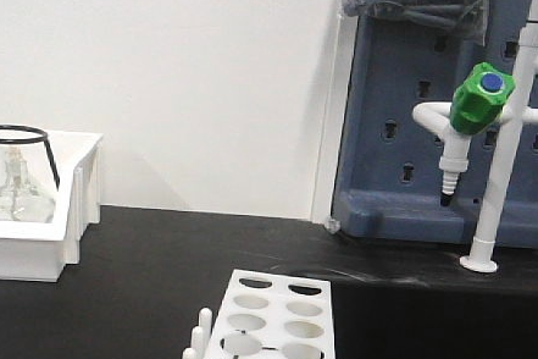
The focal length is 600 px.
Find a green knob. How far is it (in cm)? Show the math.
Pixel: (483, 93)
Opposite edges: (458, 89), (499, 112)
Span in the image = sqrt((499 - 458)**2 + (112 - 89)**2) = 47 px
Real span ~ 3.8 cm
Distance = focal length * real span / span in the image = 600 * 3.8 / 47 = 48.5 cm
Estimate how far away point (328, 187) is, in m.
0.848
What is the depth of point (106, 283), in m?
0.614
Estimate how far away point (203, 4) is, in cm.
76.8
